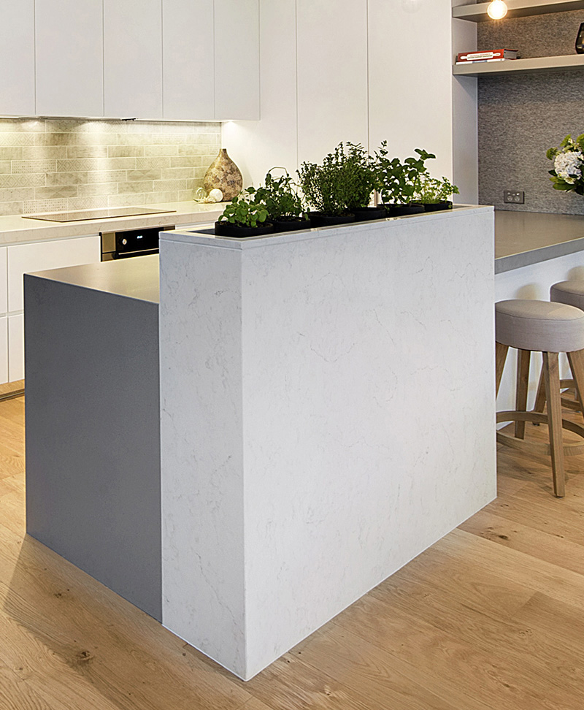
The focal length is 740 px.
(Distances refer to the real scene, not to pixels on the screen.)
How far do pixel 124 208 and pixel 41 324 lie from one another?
2.84 m

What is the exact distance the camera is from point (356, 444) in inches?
80.5

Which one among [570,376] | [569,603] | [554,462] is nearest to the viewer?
[569,603]

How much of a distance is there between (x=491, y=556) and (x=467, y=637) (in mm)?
447

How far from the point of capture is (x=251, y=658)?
71.2 inches

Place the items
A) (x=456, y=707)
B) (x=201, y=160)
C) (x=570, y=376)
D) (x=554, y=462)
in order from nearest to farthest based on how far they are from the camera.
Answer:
(x=456, y=707) < (x=554, y=462) < (x=570, y=376) < (x=201, y=160)

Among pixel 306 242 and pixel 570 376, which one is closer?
pixel 306 242

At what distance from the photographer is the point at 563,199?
426 centimetres

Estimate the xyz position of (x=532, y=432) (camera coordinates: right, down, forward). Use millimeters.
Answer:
(1093, 350, 3383)

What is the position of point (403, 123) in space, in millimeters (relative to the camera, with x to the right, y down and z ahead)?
(675, -1401, 4516)

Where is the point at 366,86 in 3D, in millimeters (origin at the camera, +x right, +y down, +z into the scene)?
(462, -1673, 4645)

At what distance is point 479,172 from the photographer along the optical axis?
4.58 m

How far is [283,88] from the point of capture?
16.8ft

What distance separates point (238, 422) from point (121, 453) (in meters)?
0.54

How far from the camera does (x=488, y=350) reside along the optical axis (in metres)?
2.59

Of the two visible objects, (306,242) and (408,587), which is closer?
(306,242)

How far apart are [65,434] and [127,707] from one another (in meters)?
0.87

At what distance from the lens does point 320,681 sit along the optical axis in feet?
5.88

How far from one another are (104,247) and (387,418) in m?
2.62

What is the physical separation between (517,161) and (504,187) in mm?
168

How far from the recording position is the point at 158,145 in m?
5.25

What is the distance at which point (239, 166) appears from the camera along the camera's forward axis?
5.58m
